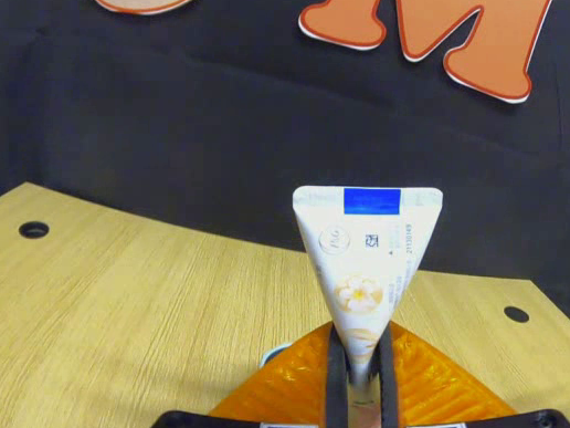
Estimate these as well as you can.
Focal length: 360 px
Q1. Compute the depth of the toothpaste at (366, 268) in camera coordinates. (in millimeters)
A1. 119 mm

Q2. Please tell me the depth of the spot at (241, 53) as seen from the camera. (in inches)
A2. 17.5 in

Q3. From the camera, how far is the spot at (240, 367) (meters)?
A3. 0.353 m

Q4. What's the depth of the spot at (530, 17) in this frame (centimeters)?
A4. 34.7 cm

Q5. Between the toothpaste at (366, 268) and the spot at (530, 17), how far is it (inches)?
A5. 20.7 in

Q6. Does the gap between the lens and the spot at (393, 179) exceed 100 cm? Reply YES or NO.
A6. NO

